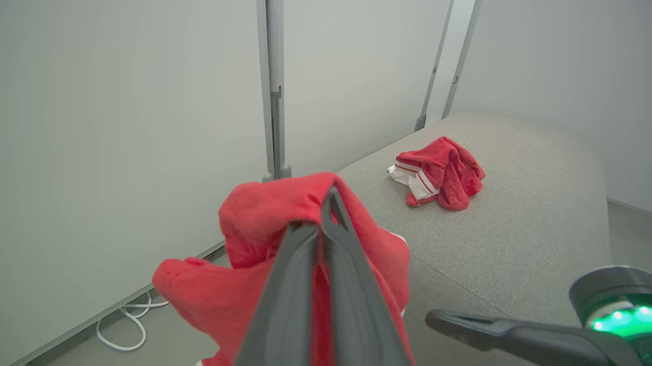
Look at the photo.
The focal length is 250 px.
camera range gap the spot at (435, 66) over the spot at (202, 246) = 65.0 centimeters
shallower of the spot at (94, 327) and the spot at (88, 100) = the spot at (88, 100)
estimated 3D distance, the spot at (573, 82) to the spot at (202, 246) = 149.7 centimeters
shallower of the spot at (155, 257) and the spot at (63, 117) = the spot at (63, 117)
measured distance the spot at (435, 66) to the spot at (155, 257) = 149.2 centimeters
camera range to the spot at (573, 82) = 96.0 centimeters
3D distance between the spot at (63, 117) and the spot at (88, 100) = 4.5 centimeters
